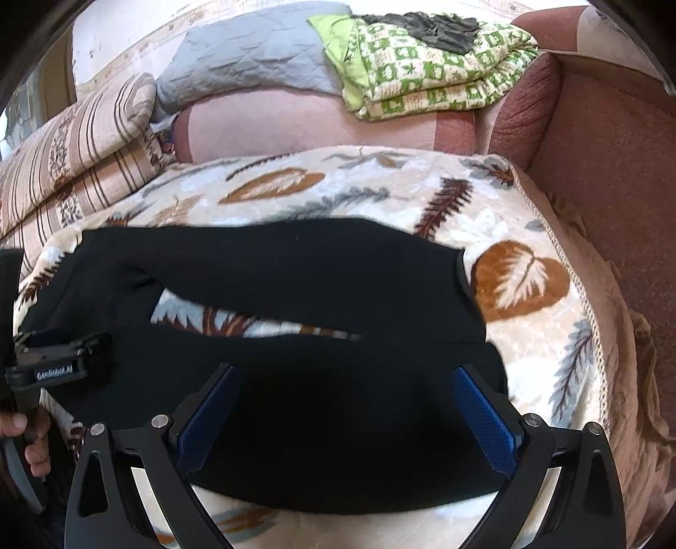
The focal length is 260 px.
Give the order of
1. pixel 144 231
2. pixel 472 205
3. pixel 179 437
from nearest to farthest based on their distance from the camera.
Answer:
pixel 179 437
pixel 144 231
pixel 472 205

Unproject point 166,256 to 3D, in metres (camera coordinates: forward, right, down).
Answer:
(0.220, -0.182, -0.036)

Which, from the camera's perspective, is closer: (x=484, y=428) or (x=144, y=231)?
(x=484, y=428)

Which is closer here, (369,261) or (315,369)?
(315,369)

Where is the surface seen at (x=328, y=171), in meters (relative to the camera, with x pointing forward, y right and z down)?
(0.397, -0.026, -0.197)

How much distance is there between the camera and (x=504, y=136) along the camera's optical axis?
0.43 meters

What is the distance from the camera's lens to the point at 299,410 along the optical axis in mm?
143

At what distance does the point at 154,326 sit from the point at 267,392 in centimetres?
12.9

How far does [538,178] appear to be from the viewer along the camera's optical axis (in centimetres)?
42.8

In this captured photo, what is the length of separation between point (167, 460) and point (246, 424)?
9.8 cm

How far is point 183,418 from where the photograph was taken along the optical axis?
0.216 ft

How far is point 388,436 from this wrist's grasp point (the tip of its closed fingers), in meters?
0.05

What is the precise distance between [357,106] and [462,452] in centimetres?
55.5

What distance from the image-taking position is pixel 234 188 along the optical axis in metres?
0.38

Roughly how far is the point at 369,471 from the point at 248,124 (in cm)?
67.3

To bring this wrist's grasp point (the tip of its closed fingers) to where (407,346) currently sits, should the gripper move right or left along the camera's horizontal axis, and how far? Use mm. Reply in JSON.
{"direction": "right", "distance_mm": 42}

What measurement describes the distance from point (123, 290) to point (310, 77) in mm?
533

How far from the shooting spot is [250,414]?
14.0 centimetres

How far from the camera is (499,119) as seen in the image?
41.0 centimetres

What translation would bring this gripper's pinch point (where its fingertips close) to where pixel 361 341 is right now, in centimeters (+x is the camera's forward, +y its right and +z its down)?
(4.4, 1.1, -0.2)

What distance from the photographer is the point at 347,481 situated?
11.5cm

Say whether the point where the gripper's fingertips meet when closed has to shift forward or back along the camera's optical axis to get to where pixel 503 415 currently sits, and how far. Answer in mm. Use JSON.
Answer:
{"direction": "back", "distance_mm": 62}

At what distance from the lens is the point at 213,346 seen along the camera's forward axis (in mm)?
172

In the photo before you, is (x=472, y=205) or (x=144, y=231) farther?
(x=472, y=205)

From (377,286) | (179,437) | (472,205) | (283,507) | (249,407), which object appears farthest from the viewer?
(472,205)

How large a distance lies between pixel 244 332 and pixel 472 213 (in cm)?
30.8

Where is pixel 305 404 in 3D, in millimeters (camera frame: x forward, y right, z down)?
(145, -23, 69)
